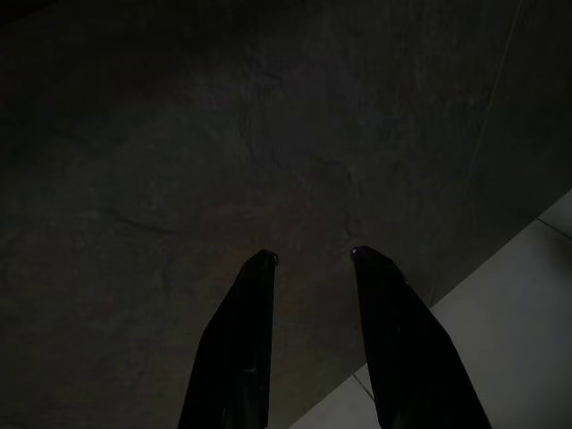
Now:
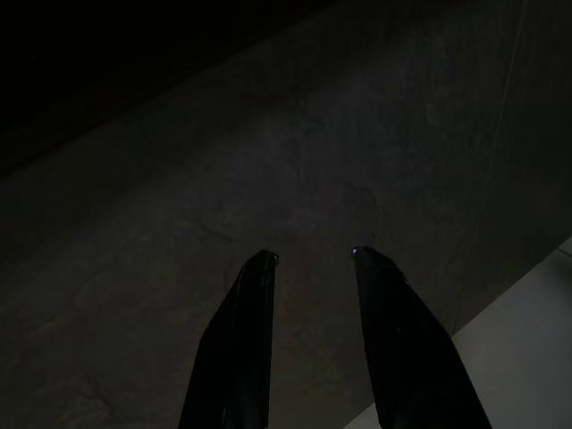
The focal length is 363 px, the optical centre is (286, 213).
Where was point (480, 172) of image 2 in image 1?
[470, 140]
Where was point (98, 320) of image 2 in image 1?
out of view
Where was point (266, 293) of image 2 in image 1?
on the gripper
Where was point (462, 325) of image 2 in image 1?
[440, 298]
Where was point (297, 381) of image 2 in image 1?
hidden
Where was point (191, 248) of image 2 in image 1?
[109, 245]
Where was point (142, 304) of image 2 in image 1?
[49, 316]
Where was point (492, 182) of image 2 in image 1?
[482, 152]
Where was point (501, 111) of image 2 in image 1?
[500, 68]
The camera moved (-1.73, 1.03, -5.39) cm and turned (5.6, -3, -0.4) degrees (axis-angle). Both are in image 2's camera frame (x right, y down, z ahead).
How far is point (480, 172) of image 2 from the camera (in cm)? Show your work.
Match in image 1: (470, 140)
Lens distortion: small
Corrected for the turn = (470, 140) rotated by (-5.6, 3, 0.4) degrees = (492, 176)
Parallax in x = 492 - 480 = 12 px
Pixels from centre = 492 - 286 = 206 px
Depth = (focal length * move right - pixels from centre * move ahead) / parallax = (363 * (-1.73) - 206 * (-5.39)) / 12 = (-627.99 - (-1110.34)) / 12 = 482.35 / 12 = 40.2 cm
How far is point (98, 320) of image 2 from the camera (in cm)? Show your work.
Match in image 1: out of view, so can't triangulate
Depth by eye ≈ 22.8 cm
